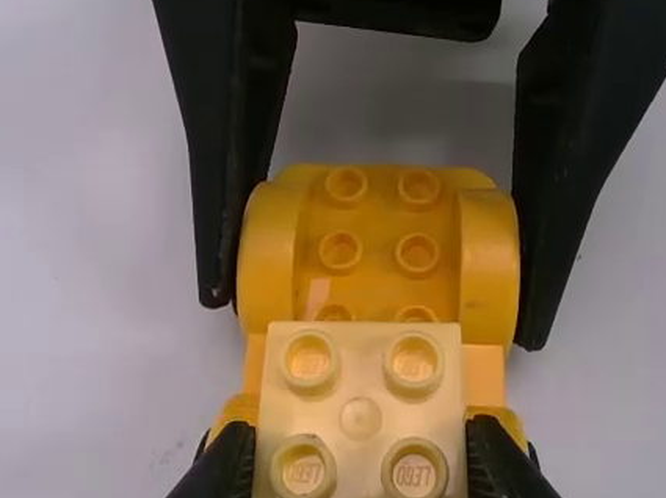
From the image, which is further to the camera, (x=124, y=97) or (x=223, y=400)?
(x=124, y=97)

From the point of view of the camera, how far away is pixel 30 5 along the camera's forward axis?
204 millimetres

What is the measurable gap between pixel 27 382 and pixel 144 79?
0.303 feet

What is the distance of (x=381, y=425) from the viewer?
9.4cm

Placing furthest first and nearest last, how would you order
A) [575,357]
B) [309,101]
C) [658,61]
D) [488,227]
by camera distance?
1. [309,101]
2. [575,357]
3. [488,227]
4. [658,61]

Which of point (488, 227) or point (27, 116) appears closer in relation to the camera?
point (488, 227)

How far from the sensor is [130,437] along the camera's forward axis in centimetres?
13.9

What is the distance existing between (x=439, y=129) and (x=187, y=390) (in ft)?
0.310

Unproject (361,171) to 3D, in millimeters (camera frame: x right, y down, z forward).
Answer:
(6, -16, 127)

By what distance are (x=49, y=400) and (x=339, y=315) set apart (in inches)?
2.95

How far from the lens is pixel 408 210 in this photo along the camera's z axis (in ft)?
0.404

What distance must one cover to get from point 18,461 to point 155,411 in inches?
1.24

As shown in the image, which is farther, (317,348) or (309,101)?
(309,101)

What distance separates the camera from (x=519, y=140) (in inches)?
5.32

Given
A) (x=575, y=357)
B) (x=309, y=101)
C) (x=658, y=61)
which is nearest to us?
(x=658, y=61)

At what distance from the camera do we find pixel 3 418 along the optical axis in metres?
0.144

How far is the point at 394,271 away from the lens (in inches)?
4.72

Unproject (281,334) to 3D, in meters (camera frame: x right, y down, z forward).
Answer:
(-0.008, 0.014, 0.102)

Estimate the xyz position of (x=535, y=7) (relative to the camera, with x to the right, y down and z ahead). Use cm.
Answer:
(6.3, -7.6, 18.5)

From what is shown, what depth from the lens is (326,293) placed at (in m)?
0.120

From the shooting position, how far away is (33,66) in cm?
19.2

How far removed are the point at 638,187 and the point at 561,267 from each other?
0.058 metres

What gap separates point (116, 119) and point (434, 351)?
12.6cm
